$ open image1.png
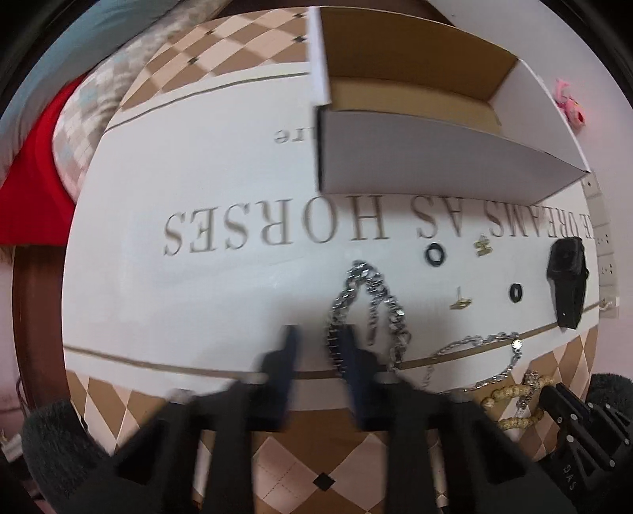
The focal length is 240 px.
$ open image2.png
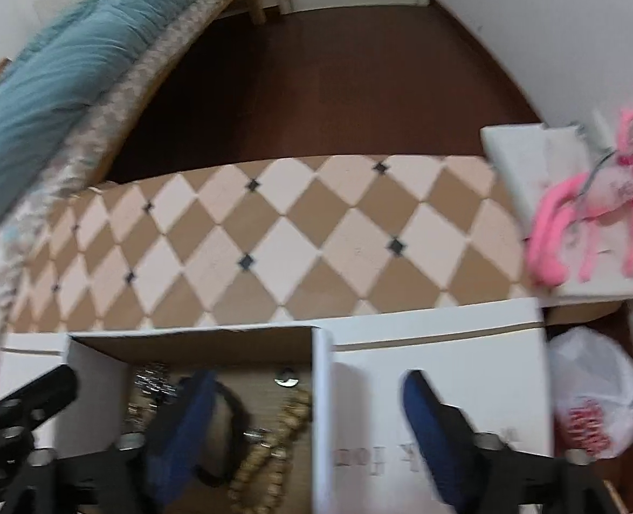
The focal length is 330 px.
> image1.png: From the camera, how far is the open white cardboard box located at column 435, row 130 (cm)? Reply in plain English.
Roughly 7.8 cm.
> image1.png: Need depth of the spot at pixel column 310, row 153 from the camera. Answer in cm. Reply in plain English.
Maybe 14.6 cm.
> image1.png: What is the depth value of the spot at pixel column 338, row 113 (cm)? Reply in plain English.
Approximately 7.2 cm.
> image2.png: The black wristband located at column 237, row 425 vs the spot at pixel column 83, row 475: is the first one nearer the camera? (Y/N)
N
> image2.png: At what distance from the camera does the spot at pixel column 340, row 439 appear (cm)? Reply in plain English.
It's about 19.2 cm away.
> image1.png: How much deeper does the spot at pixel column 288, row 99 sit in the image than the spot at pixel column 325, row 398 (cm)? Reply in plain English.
Estimated 2.9 cm.
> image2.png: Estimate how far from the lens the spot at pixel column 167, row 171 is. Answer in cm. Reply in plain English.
That's 105.7 cm.
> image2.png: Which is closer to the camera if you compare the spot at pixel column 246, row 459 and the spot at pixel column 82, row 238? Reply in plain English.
The closer one is the spot at pixel column 246, row 459.
